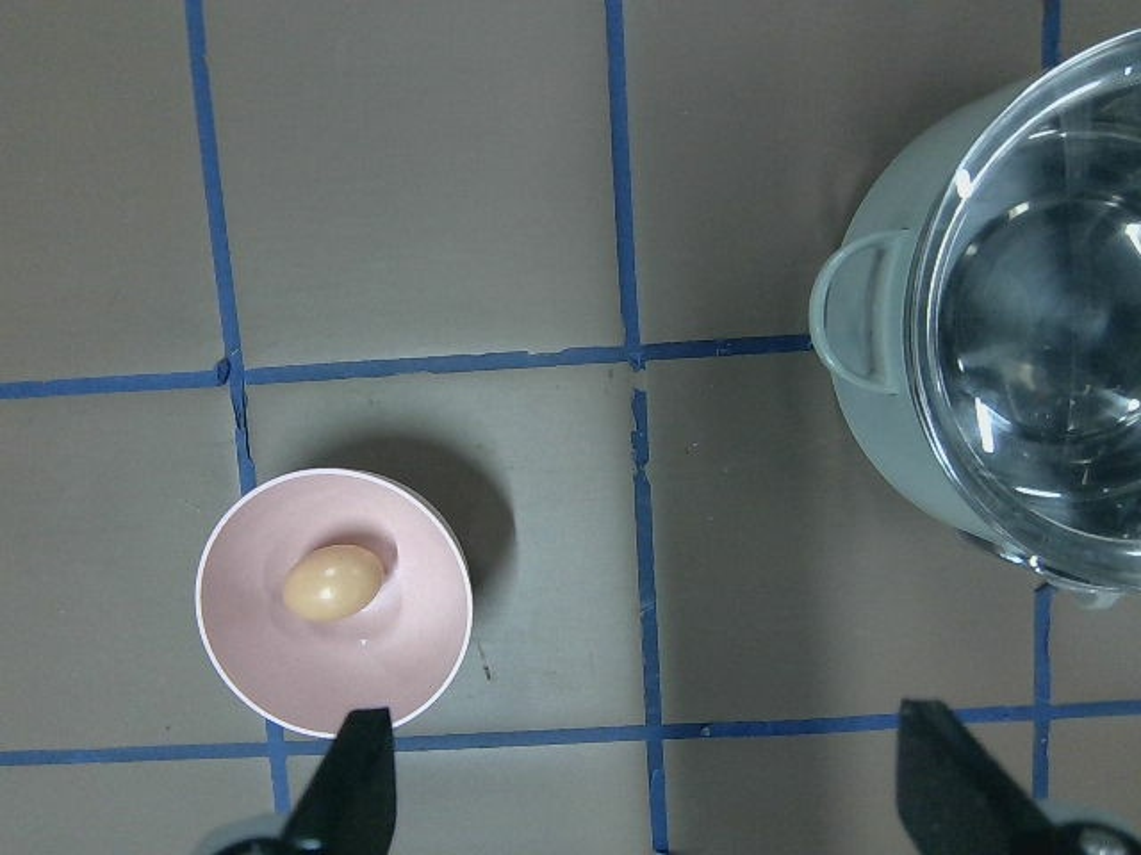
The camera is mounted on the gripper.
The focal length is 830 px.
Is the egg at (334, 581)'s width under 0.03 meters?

No.

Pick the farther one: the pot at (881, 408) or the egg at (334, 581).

The egg.

